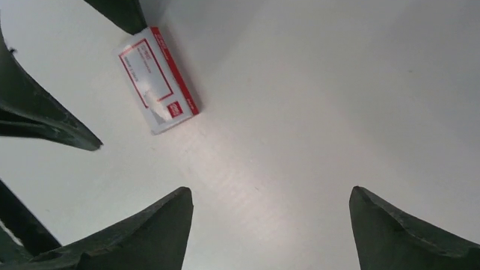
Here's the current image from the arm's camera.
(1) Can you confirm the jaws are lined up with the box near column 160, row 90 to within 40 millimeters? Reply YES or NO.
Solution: NO
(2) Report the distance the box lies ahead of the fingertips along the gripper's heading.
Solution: Around 105 millimeters
